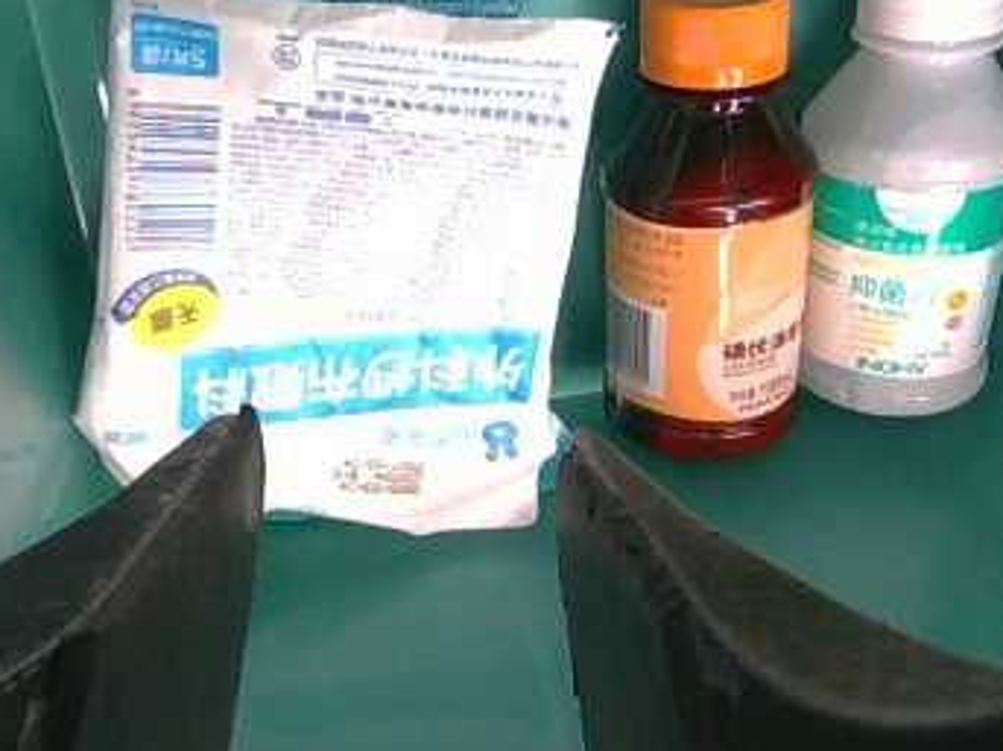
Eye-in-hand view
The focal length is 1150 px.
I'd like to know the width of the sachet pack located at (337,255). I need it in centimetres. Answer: about 8.7 cm
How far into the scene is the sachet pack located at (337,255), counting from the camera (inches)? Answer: about 8.6 in
